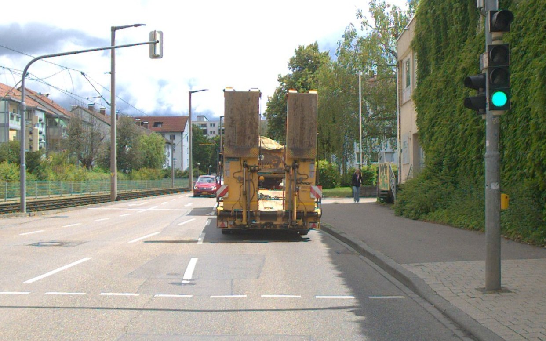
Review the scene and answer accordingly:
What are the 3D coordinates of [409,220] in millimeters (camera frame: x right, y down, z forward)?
(4254, 1488, 22002)

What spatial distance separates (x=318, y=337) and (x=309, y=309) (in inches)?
55.6

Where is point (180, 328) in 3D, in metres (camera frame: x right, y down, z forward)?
(-0.96, 1.57, 7.37)

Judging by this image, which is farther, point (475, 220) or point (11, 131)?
point (11, 131)

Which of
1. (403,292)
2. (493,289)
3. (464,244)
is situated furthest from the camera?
(464,244)

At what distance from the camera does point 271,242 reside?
17.4 m

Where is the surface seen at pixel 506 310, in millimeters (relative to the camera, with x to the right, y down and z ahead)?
(2666, 1521, 8046)

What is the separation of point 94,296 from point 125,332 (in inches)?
89.0

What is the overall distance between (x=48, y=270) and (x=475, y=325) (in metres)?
7.35

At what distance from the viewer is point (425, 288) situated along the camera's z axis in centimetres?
959

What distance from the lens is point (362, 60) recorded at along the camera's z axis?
172 ft

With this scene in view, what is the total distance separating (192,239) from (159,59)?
36.9ft

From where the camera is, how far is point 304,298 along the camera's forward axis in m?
9.27

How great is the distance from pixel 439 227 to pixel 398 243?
394 centimetres

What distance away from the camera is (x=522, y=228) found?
1446 cm

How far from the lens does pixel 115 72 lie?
4082 centimetres

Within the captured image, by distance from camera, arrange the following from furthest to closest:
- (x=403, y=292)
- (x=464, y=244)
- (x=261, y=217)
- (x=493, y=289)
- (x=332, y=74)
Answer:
1. (x=332, y=74)
2. (x=261, y=217)
3. (x=464, y=244)
4. (x=403, y=292)
5. (x=493, y=289)

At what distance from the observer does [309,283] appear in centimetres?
1062

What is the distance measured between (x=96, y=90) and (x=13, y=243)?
83.1ft

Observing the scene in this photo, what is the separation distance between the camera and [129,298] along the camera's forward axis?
922cm

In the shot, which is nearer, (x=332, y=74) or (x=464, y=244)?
(x=464, y=244)

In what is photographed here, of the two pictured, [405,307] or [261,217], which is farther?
[261,217]

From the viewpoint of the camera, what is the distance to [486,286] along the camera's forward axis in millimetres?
9534
